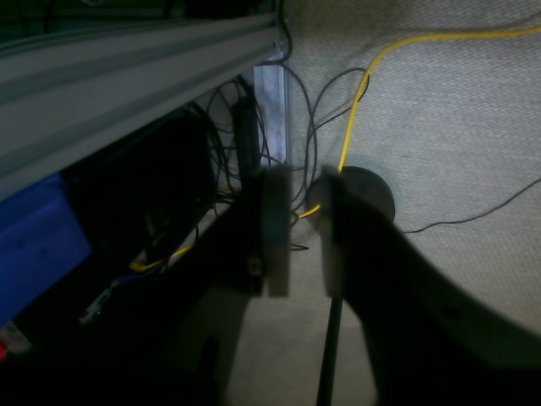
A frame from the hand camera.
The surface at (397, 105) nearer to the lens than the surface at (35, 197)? Nope
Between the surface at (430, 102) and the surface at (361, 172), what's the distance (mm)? From the surface at (430, 102) to the surface at (361, 172) it is 219 mm.
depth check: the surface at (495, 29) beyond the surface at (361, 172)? Nope
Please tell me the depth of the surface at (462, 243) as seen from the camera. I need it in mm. The surface at (462, 243) appears at a camera distance of 760 mm.
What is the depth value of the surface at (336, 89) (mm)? The range from the camera to the surface at (336, 89) is 679 mm.
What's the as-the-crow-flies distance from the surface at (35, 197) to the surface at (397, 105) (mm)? Straight-line distance, the surface at (35, 197) to the surface at (397, 105): 659 mm.
